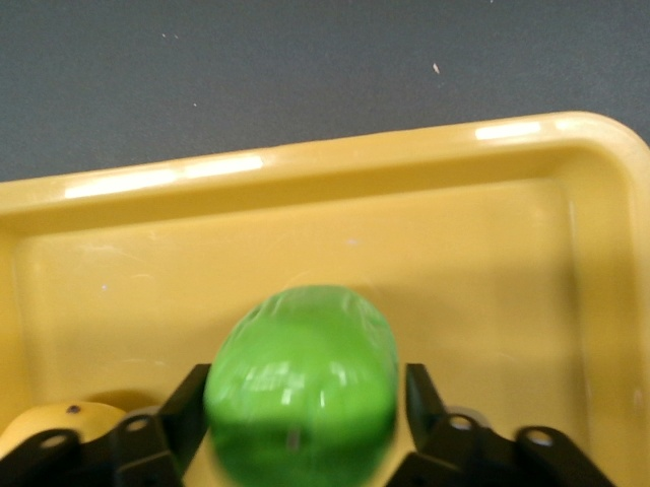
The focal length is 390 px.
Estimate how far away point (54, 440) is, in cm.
10.1
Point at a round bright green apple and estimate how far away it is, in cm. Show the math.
Pixel: (301, 398)
Edges: (206, 386), (396, 386)
Apparent span = 396 - 206 = 190 px
Real span ≈ 6.2 cm
Depth = focal length * real span / apparent span = 390 * 6.2 / 190 = 12.7 cm
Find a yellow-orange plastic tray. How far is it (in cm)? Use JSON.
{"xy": [495, 237], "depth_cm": 18.6}
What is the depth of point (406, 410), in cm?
14.9
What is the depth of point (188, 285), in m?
0.194
